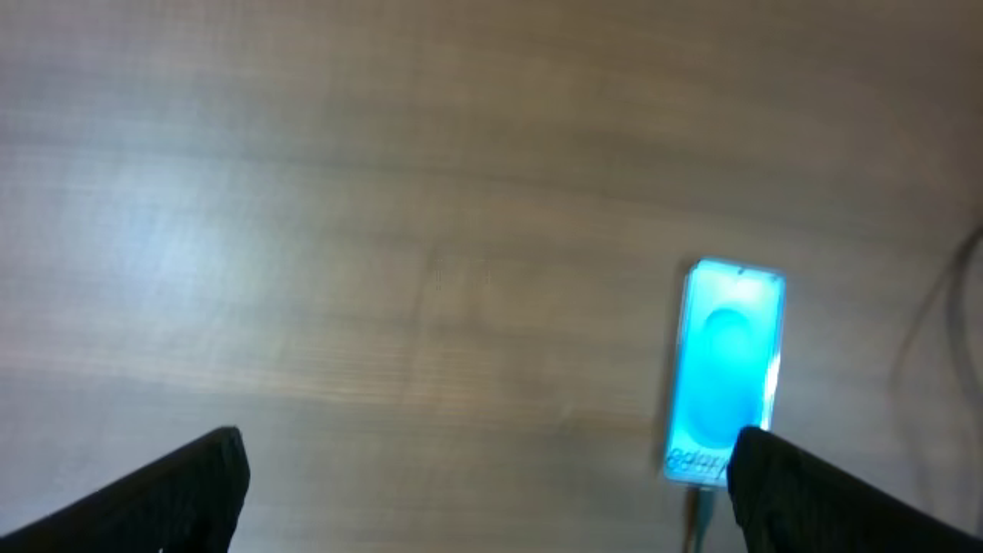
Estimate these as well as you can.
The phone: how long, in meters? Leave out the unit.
0.149
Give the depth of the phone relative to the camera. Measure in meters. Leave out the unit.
0.338
